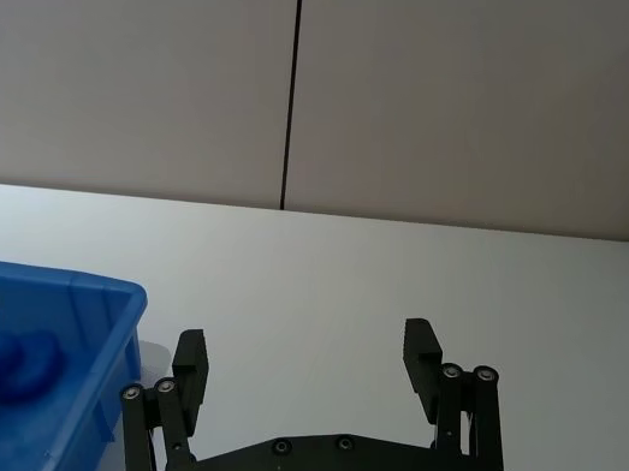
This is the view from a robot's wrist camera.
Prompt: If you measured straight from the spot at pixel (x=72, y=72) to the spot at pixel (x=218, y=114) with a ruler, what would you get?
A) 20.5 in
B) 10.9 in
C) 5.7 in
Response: C)

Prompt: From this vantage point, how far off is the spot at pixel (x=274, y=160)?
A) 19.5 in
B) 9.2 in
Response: A)

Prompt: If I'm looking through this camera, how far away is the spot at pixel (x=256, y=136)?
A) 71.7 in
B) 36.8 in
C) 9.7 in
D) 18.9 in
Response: D)

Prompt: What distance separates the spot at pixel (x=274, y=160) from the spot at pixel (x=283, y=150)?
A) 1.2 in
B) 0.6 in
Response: B)

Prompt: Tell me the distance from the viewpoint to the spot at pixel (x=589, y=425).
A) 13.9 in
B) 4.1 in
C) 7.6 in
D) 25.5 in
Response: A)

